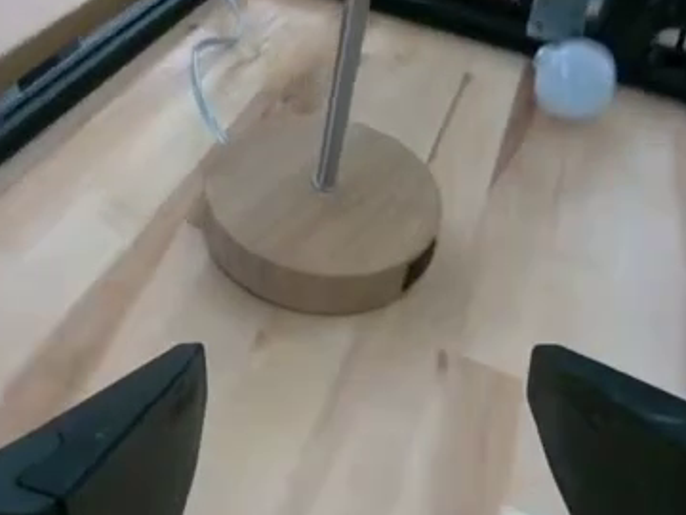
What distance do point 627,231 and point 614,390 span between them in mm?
377

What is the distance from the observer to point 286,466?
0.279 m

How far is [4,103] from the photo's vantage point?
41.2 cm

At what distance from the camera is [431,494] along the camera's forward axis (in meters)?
0.282

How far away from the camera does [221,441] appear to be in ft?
0.925

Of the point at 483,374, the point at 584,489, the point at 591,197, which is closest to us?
the point at 584,489

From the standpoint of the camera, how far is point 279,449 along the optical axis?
0.284 meters

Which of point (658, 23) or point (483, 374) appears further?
point (658, 23)

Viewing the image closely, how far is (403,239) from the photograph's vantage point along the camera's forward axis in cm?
33.9

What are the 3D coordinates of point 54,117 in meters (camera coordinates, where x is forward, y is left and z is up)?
(0.419, 0.201, 0.097)

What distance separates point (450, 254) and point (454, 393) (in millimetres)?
98

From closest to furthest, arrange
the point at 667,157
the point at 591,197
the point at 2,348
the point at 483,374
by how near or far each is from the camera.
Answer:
the point at 2,348 → the point at 483,374 → the point at 591,197 → the point at 667,157

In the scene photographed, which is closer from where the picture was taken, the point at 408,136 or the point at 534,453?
the point at 534,453

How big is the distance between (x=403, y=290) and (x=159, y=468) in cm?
27.5

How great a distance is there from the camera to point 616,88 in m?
0.558

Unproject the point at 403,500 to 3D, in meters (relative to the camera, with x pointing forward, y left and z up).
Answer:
(0.278, -0.027, -0.110)

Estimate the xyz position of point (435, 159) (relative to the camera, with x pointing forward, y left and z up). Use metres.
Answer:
(0.448, -0.066, 0.070)

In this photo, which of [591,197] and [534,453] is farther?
[591,197]

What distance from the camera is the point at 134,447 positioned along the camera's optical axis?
72 mm

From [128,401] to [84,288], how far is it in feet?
0.889

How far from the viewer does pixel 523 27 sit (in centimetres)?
57.5

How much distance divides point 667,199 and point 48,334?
1.388 feet

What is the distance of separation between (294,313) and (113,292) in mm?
98
